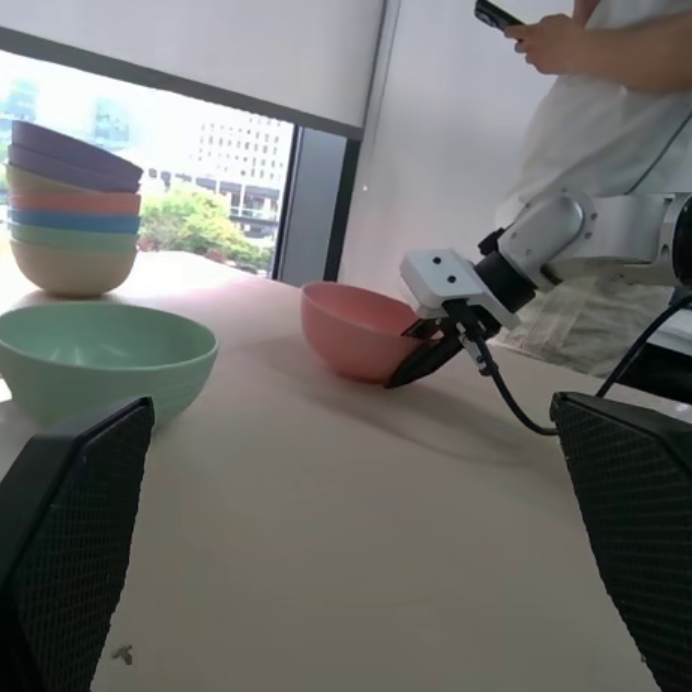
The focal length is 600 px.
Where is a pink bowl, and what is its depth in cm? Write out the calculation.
Position in the image: (355, 326)
Edges: (302, 320), (414, 348)
Size in the image = √((414 − 302)² + (348 − 320)²) = 115 px
True size ≈ 9.5 cm
Distance = focal length × true size / size in the image = 600 × 9.5 / 115 = 49.6 cm
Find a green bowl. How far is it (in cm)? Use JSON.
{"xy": [125, 346], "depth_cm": 42.0}
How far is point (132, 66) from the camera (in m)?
0.882
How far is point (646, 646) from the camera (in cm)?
7.6
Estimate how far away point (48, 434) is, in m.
0.079
